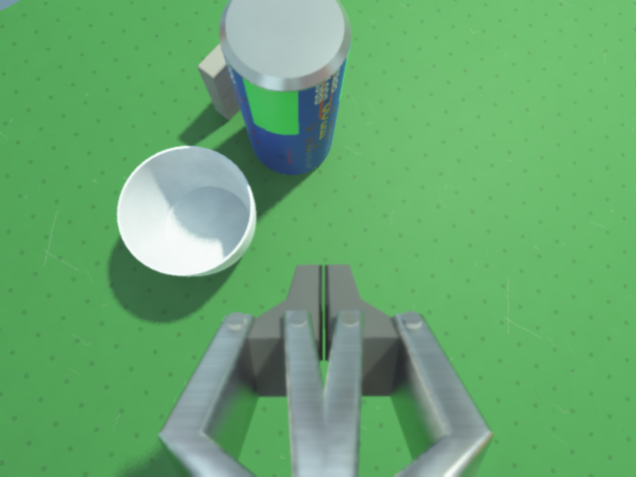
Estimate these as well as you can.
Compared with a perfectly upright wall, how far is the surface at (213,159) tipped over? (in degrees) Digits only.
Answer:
3
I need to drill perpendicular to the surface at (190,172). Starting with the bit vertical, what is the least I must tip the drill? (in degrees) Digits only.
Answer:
81
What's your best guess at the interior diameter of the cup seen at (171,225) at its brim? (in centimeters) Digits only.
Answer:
8
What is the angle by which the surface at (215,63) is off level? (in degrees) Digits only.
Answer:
0
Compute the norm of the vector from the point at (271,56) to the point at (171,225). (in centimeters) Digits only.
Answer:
15
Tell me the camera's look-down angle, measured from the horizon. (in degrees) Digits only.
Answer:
79
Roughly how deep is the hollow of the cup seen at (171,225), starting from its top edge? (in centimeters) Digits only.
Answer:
5
